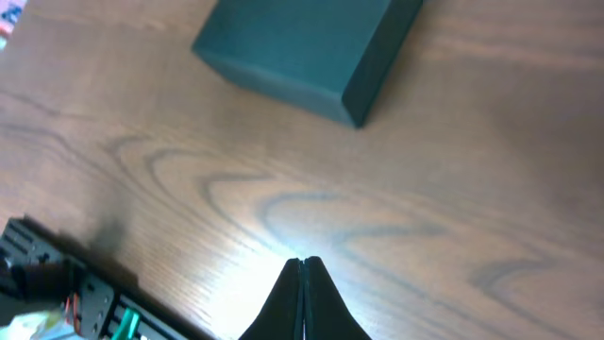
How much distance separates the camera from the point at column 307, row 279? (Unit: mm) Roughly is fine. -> About 79mm.
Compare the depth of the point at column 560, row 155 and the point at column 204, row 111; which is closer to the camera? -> The point at column 560, row 155.
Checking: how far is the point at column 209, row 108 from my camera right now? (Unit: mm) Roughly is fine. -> About 435mm.
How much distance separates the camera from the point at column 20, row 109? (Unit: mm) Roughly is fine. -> About 628mm.
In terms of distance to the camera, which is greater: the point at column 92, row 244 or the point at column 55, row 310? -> The point at column 92, row 244.
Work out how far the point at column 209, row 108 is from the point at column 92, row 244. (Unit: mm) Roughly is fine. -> About 275mm.
